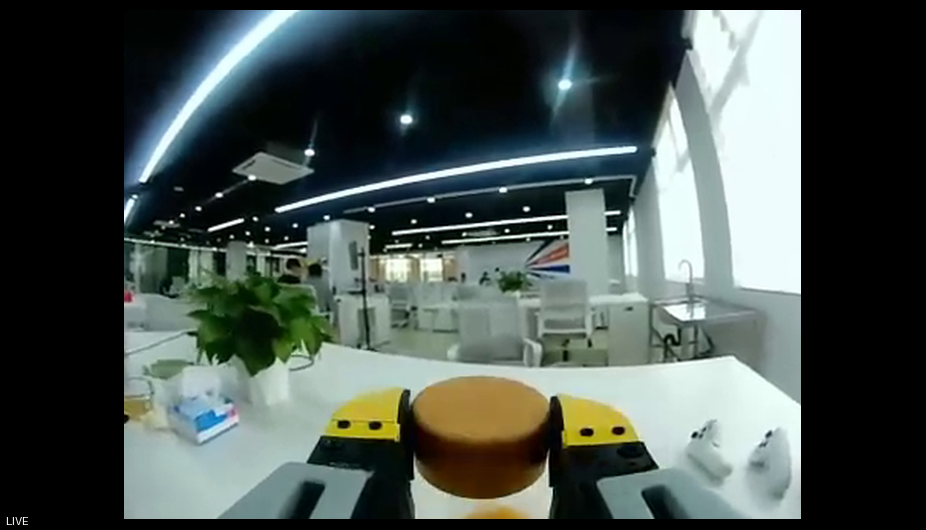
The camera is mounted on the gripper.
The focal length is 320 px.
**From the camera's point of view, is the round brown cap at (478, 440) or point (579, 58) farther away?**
The farther one is point (579, 58).

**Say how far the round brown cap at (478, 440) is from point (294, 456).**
Around 0.5 meters, point to point.

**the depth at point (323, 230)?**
The camera is 4.9 meters from point (323, 230).

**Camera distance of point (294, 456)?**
It's about 0.4 meters away.

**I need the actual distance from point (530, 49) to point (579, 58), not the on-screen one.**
Best guess: 0.5 meters.

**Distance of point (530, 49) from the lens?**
The depth is 2.2 meters.

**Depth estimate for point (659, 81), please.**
Estimated at 2.4 meters.

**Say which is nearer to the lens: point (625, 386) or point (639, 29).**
That's point (625, 386).

